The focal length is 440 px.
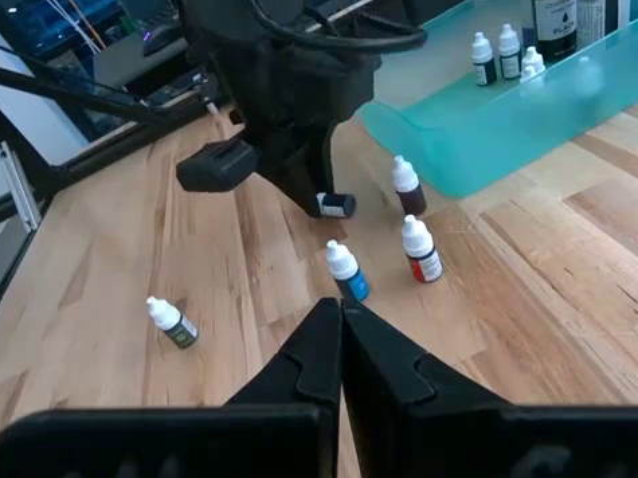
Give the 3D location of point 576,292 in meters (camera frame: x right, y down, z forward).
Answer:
(0.139, 0.029, 0.240)

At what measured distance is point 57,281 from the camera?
487 millimetres

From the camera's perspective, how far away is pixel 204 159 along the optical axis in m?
0.28

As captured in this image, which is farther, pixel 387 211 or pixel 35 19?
pixel 35 19

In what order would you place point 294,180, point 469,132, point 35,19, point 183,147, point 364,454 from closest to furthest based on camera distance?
point 364,454 < point 469,132 < point 294,180 < point 183,147 < point 35,19

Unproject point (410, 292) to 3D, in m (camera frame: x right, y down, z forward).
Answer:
(0.059, 0.034, 0.283)

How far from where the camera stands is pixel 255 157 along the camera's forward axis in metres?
0.29

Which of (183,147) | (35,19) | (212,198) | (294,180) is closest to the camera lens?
(294,180)

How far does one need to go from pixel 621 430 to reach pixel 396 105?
0.45 m

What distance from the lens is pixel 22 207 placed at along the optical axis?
63.3 centimetres

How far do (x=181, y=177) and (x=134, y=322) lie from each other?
15.8 centimetres

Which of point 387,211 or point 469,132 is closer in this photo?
point 469,132

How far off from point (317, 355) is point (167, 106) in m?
0.77

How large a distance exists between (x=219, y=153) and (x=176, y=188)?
0.29 m

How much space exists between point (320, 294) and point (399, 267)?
0.193ft

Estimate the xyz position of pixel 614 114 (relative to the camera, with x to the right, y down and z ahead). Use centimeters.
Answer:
(21.8, -9.2, 32.7)

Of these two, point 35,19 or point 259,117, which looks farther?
point 35,19

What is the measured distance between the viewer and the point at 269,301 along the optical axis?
32.7cm

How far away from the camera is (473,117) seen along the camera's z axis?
0.927 ft

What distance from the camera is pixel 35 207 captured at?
0.65 metres

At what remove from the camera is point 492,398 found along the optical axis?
0.199ft

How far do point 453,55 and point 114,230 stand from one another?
0.43 meters

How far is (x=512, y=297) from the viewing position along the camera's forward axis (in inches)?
9.91
